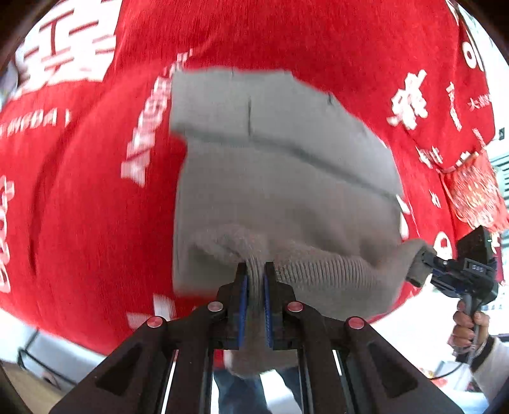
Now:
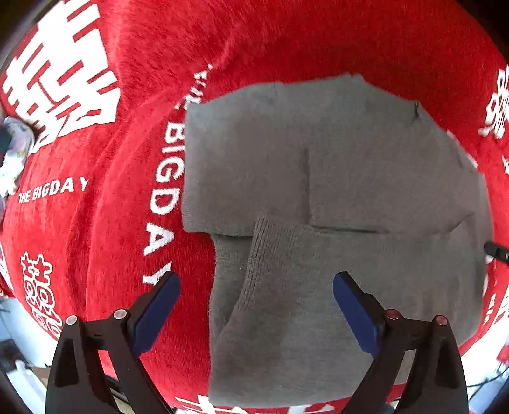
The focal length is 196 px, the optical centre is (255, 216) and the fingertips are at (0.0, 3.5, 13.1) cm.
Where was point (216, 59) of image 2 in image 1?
[198, 46]
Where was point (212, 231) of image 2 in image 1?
[189, 132]
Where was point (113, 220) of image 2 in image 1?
[95, 138]
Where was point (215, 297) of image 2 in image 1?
[184, 173]
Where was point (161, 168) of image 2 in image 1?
[148, 105]
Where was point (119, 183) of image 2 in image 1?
[106, 114]
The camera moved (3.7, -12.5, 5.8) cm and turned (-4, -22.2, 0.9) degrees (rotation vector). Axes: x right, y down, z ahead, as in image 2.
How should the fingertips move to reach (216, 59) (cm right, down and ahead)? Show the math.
Match in image 1: (198, 46)
Lens distortion: too large to triangulate
Estimated depth ≈ 19.0 cm
Right of the camera ≈ -5.0 cm
Down from the camera ≈ -20.3 cm
Offset = (right, down, depth) - fingertips = (-5.0, -20.3, 19.0) - (0.0, 3.5, 13.1) = (-5.0, -23.8, 5.9) cm
Between the fingers? no
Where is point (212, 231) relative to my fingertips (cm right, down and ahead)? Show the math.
Match in image 1: (189, 132)
Lens distortion: too large to triangulate
Estimated depth ≈ 15.1 cm
Right of the camera = (x - centre x) · depth / focal length = (212 - 255) · 15.1 / 196 = -3.3 cm
Down from the camera = (y - centre y) · depth / focal length = (231 - 216) · 15.1 / 196 = 1.2 cm
Offset = (right, down, depth) - fingertips = (-3.3, 1.2, 15.1) - (0.0, 3.5, 13.1) = (-3.3, -2.3, 2.0) cm
Between the fingers? no
